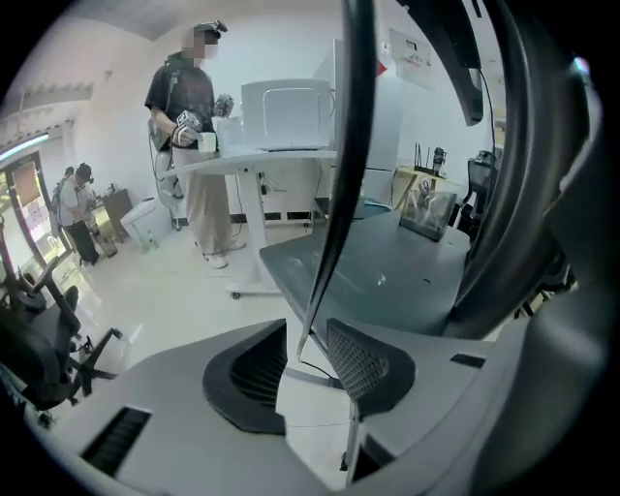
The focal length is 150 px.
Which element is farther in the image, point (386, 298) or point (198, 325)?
point (198, 325)

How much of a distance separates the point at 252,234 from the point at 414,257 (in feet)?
1.92

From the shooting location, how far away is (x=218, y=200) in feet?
3.23

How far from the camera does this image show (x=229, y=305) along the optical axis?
2.689 feet

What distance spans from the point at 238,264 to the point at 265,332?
3.894ft

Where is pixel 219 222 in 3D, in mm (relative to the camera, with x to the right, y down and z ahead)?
(-716, -180, 1076)

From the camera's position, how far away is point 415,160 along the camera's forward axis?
0.96m

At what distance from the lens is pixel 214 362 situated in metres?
0.05

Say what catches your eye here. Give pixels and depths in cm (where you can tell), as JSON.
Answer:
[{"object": "slim dark strip", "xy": [335, 195]}, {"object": "grey shelf", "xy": [388, 271], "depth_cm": 18.1}]

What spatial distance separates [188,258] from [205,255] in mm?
303

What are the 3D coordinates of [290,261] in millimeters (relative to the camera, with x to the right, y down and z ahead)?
(-25, 23, 203)

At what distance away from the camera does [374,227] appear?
296mm

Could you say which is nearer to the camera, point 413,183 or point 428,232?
point 428,232

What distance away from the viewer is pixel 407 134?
1.08m

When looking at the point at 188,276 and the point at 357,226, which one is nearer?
the point at 357,226

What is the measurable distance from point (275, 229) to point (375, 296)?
154.8 cm

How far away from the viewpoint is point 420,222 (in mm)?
271

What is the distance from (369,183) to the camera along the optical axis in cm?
97.5
